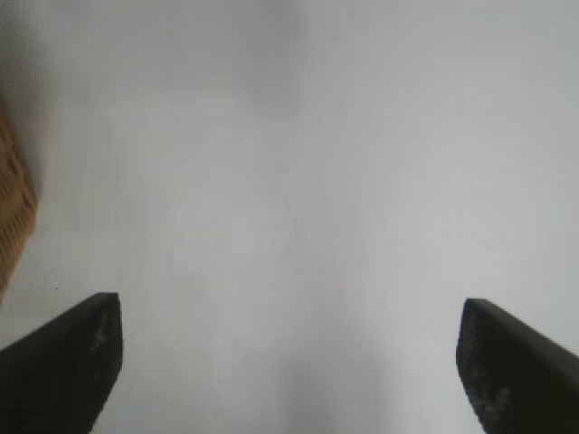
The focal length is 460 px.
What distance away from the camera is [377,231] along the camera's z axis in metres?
0.264

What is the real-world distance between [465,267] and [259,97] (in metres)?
0.151

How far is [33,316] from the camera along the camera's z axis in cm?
29.2

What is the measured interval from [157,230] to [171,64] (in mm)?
93

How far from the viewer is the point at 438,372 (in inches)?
11.44

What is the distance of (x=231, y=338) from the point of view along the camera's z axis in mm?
291

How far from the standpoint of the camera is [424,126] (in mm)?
246

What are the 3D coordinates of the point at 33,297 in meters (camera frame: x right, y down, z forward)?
(-0.159, 0.055, 0.288)

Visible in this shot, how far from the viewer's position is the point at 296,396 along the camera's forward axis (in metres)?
0.301

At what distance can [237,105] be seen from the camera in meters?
0.248

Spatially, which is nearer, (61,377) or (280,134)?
(61,377)

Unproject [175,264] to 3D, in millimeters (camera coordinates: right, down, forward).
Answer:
(-69, 34, 277)

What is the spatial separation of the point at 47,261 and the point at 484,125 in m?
0.261

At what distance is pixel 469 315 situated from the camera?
0.116 metres

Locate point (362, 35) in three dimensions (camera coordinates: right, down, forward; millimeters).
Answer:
(35, -87, 235)

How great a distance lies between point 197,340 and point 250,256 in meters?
0.067

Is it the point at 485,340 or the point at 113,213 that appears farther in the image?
the point at 113,213

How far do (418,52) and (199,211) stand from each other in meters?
0.145

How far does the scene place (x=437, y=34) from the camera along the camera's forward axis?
233mm

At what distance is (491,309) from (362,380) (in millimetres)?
203
